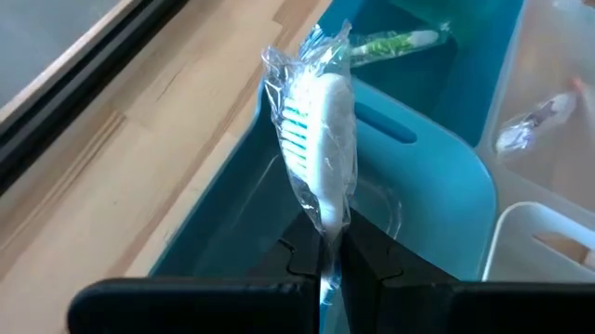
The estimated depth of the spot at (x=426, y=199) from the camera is 21.1 centimetres.
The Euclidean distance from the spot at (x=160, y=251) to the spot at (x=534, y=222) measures 22.7 centimetres.
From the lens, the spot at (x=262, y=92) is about 17.4 centimetres away.
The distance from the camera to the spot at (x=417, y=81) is 27.2 centimetres.
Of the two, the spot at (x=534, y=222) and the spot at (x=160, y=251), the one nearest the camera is the spot at (x=534, y=222).
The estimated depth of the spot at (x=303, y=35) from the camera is 27.2 centimetres.
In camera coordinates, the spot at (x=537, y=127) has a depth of 23.6 centimetres.
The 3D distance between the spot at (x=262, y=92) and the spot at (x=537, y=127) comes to 21.9 centimetres.
